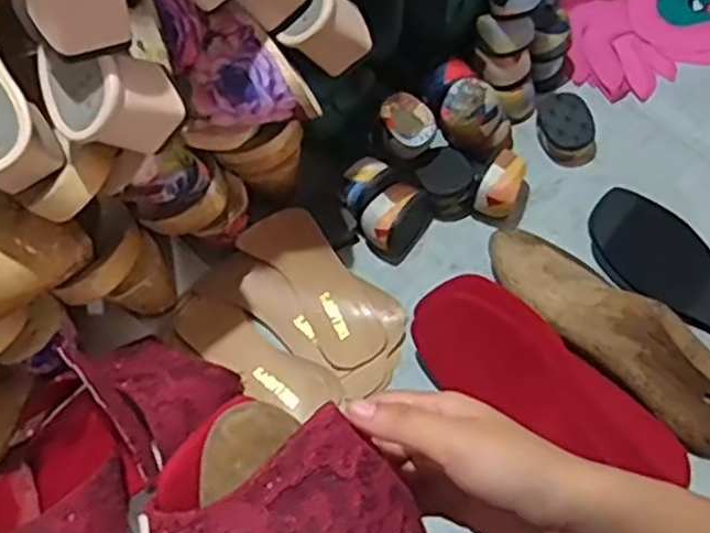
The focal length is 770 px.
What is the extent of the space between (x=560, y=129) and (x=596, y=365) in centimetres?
24.0

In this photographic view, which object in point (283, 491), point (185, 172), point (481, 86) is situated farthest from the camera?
point (481, 86)

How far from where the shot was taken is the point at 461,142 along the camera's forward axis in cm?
70.6

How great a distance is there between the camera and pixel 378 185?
0.679 m

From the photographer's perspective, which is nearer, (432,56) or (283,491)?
(283,491)

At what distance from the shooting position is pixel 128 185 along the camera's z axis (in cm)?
53.0

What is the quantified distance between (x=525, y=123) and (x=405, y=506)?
0.486 meters

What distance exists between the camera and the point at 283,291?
68.0 centimetres

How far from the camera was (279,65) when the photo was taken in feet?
1.756

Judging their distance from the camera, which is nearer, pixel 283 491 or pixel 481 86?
pixel 283 491

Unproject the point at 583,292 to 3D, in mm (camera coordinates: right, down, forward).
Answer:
(184, 19, 601)

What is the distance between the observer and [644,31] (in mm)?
794

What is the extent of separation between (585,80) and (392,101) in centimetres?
22.7

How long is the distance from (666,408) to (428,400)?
0.907 feet

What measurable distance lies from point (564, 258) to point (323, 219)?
227 mm

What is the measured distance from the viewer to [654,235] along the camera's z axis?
676 millimetres

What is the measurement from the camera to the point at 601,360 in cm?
59.5

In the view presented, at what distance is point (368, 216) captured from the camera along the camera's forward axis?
67.5 centimetres

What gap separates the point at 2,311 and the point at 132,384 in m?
0.108

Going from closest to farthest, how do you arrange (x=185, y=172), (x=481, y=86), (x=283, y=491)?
1. (x=283, y=491)
2. (x=185, y=172)
3. (x=481, y=86)

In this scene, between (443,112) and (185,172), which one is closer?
(185,172)

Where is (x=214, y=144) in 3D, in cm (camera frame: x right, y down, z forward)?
(-10.8, -9.7, 60.5)

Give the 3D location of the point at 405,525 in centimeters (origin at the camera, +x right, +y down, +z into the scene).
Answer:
(2.5, 11.7, 36.3)
